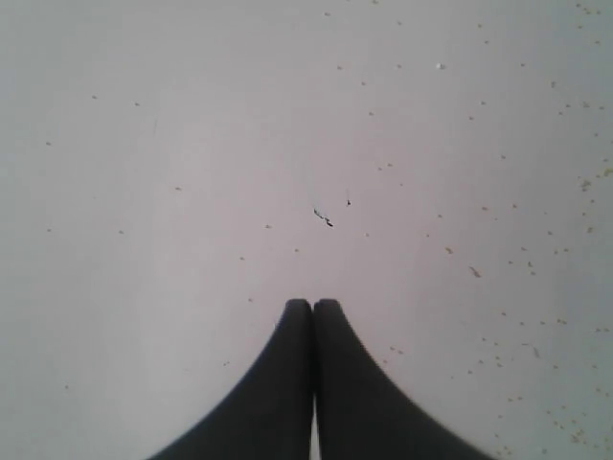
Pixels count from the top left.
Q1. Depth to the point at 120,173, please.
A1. 27.6 cm from the camera.

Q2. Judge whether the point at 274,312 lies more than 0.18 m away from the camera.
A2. yes

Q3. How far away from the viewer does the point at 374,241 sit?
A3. It's about 26.6 cm away.

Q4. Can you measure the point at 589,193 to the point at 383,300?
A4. 12.5 cm or so.

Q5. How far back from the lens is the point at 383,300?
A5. The camera is 26.6 cm from the point at 383,300.

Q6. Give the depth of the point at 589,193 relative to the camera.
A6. 25.8 cm.

